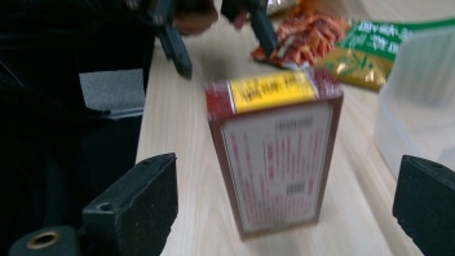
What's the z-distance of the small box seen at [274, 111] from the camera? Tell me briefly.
Estimated at 119 millimeters.
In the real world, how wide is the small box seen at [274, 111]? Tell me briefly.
Best guess: 56 millimeters.
